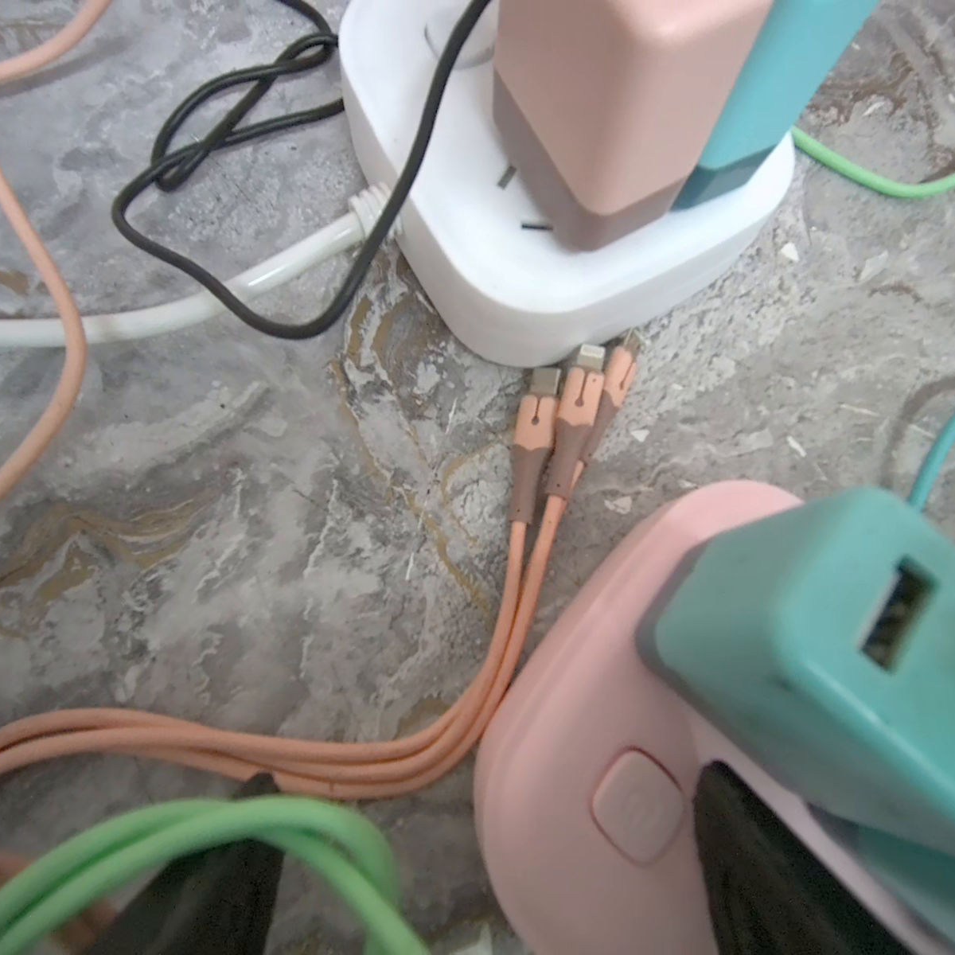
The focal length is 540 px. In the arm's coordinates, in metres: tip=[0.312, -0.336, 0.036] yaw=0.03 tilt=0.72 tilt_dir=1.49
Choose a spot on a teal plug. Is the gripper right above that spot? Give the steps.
Teal plug: pixel (860, 654)
Where the gripper would land: (484, 797)
Error right in the image ≈ 0.038 m
Error up in the image ≈ 0.024 m
Image right, in the arm's axes = (cos(yaw), sin(yaw)) = (cos(0.03), sin(0.03)) = (1.000, 0.030)
Image up, in the arm's axes = (-sin(yaw), cos(yaw)) = (-0.030, 1.000)
Move = error right × image right + error up × image up = 0.038 × (1.000, 0.030) + 0.024 × (-0.030, 1.000) = (0.037, 0.025) m
Goal = tip + move = (0.312, -0.336) + (0.037, 0.025) = (0.349, -0.311) m
Length of the move = √(0.037² + 0.025²) = 0.045 m
Lined up (within 0.02 m)? 0.045 ≥ 0.02, so no
